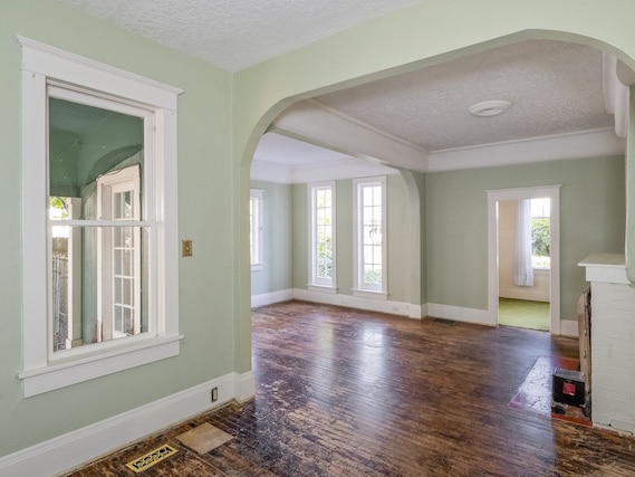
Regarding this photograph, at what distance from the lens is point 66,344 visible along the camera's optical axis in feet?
7.38

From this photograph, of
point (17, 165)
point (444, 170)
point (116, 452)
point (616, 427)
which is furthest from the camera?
point (444, 170)

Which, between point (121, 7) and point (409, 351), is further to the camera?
point (409, 351)

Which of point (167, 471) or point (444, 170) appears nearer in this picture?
point (167, 471)

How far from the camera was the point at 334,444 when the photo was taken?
2522 mm

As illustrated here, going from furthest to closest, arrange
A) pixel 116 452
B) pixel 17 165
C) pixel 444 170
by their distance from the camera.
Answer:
pixel 444 170, pixel 116 452, pixel 17 165

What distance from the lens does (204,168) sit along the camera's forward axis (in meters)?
2.91

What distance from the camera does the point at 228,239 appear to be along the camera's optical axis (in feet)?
10.1

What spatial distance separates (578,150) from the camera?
5.08 meters

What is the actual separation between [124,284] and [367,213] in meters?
4.90

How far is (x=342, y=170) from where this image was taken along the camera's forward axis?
698 cm

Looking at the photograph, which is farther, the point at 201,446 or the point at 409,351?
the point at 409,351

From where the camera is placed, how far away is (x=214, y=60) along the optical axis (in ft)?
9.40

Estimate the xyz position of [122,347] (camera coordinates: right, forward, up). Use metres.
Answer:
(-1.30, 2.43, -0.73)

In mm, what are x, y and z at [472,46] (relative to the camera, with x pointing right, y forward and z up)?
(806, 1974, 1000)

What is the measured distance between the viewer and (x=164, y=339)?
2.63m

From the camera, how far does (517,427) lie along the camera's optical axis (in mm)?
2793

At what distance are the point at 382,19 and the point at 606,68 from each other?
1.92 meters

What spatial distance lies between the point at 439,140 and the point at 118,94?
4.25m

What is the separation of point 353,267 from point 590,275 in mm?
4373

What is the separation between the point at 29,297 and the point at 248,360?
1704 mm

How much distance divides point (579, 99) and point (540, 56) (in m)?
1.34

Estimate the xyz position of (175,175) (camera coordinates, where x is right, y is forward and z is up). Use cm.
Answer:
(-104, 269, 46)
